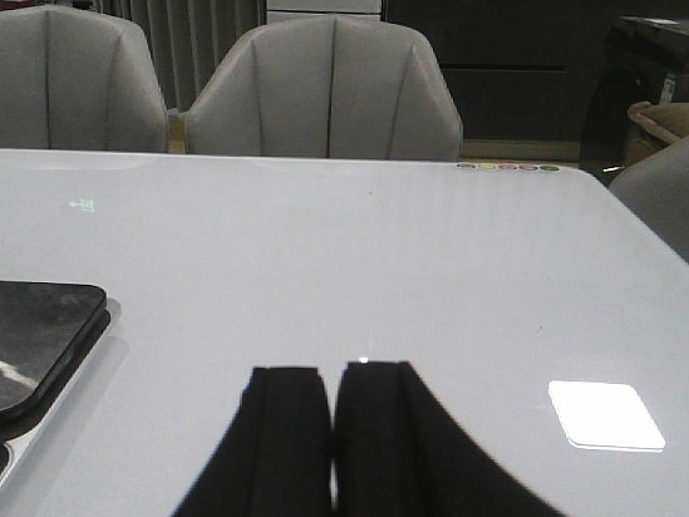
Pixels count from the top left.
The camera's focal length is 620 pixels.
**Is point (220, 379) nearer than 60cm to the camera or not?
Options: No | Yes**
Yes

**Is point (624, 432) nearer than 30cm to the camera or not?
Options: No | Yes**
No

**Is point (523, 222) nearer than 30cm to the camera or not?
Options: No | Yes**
No

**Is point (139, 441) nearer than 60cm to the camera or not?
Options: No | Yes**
Yes

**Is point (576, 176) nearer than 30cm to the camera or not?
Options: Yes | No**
No

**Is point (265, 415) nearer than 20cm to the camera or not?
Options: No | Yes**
Yes

